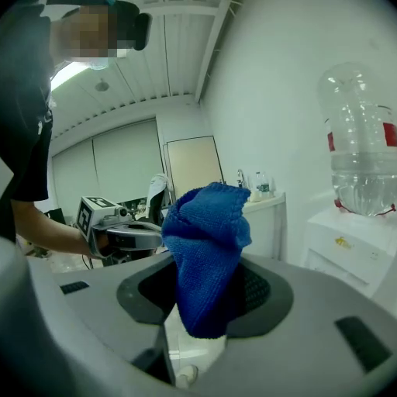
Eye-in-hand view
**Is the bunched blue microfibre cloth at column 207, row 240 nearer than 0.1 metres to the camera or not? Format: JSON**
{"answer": true}

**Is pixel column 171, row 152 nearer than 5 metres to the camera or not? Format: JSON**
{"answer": true}

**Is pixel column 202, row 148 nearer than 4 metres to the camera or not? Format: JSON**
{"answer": true}

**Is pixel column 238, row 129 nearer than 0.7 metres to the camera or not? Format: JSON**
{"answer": false}

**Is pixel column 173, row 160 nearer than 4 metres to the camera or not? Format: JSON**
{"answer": true}

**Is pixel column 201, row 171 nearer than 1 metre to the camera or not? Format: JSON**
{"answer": false}

